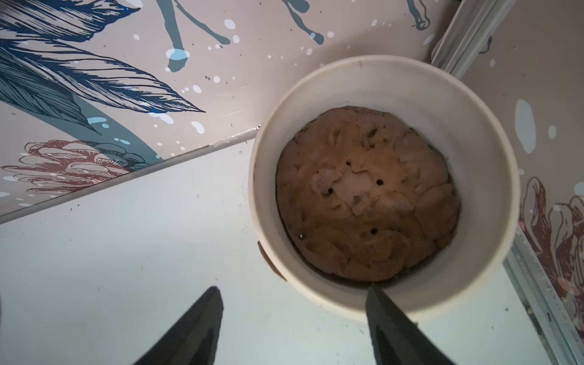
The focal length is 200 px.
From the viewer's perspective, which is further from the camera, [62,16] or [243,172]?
[243,172]

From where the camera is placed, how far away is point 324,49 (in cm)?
33.7

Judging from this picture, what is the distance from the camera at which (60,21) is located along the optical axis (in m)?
0.23

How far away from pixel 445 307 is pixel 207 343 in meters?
0.14

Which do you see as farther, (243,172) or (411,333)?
(243,172)

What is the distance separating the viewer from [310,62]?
0.35 m

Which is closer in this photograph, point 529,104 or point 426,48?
point 529,104

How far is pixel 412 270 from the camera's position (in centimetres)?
19.5

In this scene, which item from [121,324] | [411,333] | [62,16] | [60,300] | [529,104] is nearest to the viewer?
[411,333]

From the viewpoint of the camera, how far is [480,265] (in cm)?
13.5

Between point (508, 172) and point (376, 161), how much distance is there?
0.325ft

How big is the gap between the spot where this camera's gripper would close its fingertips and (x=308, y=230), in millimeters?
130

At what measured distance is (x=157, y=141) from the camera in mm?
413

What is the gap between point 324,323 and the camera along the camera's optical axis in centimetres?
28.9

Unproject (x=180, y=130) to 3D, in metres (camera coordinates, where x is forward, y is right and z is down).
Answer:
(0.404, -0.222, -0.092)

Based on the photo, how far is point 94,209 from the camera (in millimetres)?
425

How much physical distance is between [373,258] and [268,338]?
209 millimetres

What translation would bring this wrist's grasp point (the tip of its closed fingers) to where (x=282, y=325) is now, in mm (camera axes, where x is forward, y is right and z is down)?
(203, -16, 147)

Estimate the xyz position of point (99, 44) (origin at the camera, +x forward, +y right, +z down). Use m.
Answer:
(0.259, -0.246, -0.161)

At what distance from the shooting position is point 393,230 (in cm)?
20.3

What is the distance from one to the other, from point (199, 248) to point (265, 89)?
290 mm

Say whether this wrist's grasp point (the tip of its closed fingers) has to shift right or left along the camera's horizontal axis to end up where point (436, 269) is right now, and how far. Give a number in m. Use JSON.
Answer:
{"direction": "right", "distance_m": 0.122}

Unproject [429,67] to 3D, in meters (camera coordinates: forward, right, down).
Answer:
(0.173, 0.116, -0.089)

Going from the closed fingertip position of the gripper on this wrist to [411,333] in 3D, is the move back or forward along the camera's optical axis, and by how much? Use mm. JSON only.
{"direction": "back", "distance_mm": 29}

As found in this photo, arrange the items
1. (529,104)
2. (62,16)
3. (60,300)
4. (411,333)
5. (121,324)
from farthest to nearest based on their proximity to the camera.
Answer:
(60,300) > (121,324) > (529,104) > (62,16) > (411,333)

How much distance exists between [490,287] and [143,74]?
554 millimetres

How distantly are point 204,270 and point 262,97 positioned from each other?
0.998ft
